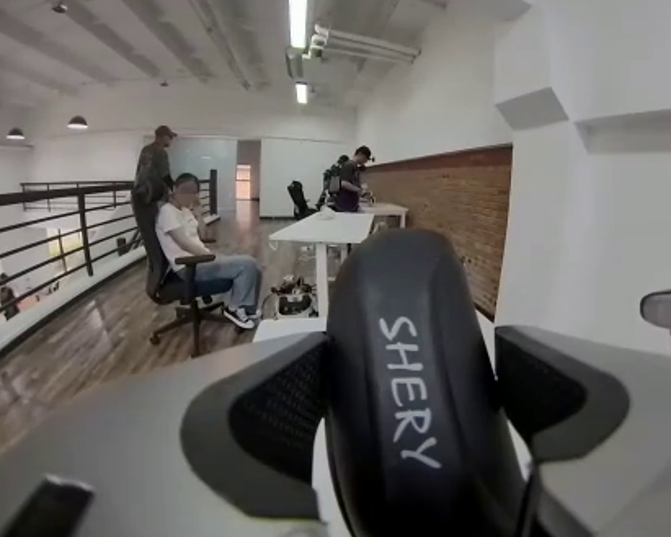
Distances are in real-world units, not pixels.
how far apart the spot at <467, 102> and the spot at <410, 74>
4.2 feet.
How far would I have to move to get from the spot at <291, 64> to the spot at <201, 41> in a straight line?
4.7 feet.
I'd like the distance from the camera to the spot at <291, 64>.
8.4 feet.
